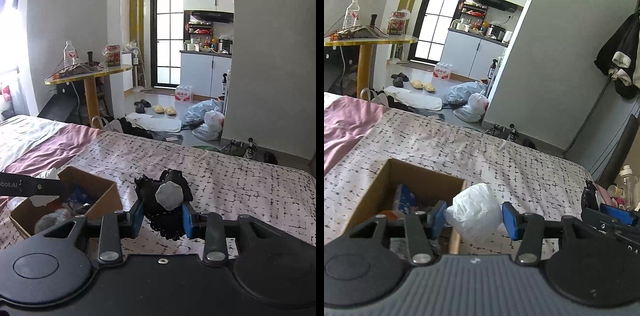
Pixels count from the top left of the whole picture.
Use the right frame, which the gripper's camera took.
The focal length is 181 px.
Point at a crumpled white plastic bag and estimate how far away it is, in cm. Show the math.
Pixel: (474, 213)
Endpoints: (458, 193), (494, 231)
Apparent size = sqrt((494 - 458)^2 + (231 - 193)^2) = 52 px
Actual size ≈ 4.2 cm
Depth = focal length * actual size / apparent size = 181 * 4.2 / 52 = 14.6 cm
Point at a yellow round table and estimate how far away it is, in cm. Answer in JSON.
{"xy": [365, 41], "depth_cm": 50.7}
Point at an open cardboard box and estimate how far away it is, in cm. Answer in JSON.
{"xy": [419, 177], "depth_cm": 32.8}
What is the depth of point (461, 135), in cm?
61.3
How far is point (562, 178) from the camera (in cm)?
59.4
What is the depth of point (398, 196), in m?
0.304
